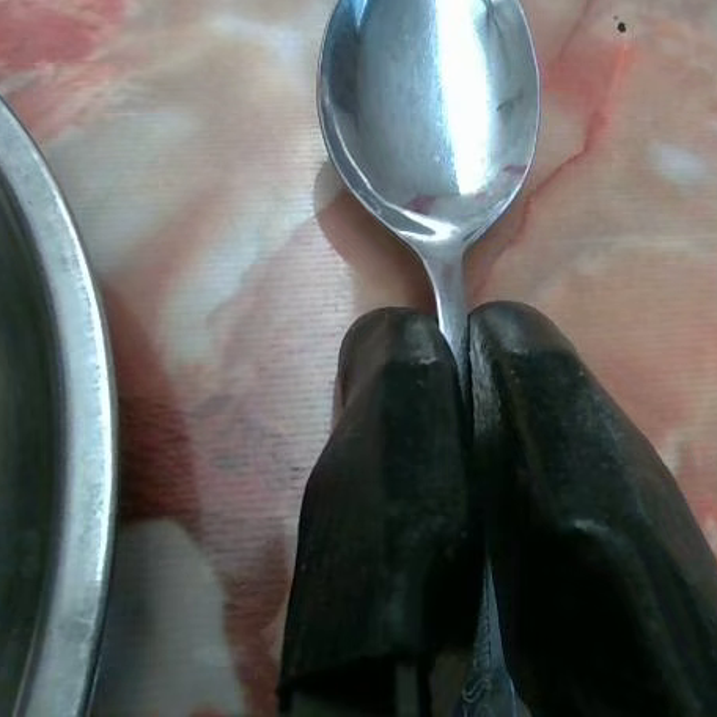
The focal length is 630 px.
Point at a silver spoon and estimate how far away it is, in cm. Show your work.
Pixel: (428, 68)
Opposite edges: (345, 181), (524, 181)
Apparent size = 524 - 345 = 179 px
Real size ≈ 3.5 cm
Distance = focal length * real size / apparent size = 630 * 3.5 / 179 = 12.3 cm
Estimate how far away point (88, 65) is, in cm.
12.6
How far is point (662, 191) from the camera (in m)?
0.13
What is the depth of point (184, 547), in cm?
8.9
